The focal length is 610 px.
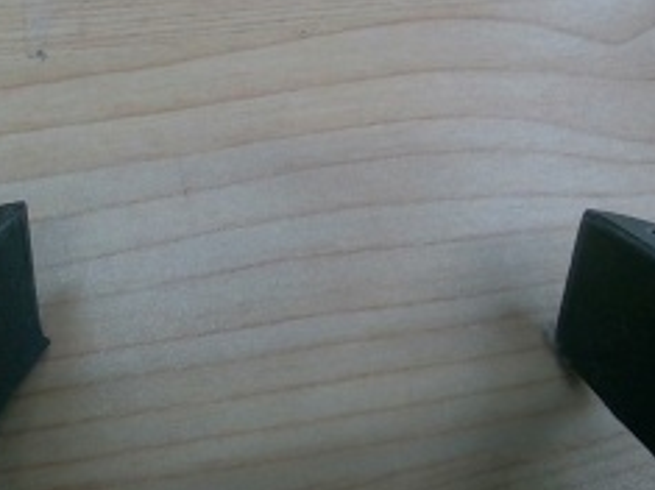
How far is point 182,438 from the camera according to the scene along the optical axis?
9.5cm

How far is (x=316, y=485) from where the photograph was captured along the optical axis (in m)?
0.10

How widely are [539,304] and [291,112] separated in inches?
2.32

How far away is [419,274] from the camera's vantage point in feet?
0.37

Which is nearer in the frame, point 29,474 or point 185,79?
point 29,474

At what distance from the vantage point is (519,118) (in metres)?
0.13

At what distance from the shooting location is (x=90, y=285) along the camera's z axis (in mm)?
103

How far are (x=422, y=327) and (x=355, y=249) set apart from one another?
1.8 cm

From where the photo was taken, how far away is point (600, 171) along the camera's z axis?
126mm

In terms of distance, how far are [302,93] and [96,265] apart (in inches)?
2.15

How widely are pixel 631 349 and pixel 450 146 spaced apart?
0.05m

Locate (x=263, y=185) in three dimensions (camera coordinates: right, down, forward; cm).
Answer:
(-1.3, -1.2, 11.6)

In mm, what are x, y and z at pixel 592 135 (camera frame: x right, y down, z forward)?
(53, -22, 129)

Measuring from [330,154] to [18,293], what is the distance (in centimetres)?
6.4

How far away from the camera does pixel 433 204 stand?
0.388ft

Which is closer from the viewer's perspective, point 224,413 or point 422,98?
point 224,413

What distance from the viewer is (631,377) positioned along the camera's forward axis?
0.08 m

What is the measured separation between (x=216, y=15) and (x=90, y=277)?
0.07 m

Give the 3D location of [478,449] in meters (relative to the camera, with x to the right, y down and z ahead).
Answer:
(0.023, 0.032, 0.101)

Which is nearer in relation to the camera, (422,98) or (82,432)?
(82,432)

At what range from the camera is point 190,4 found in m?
0.13
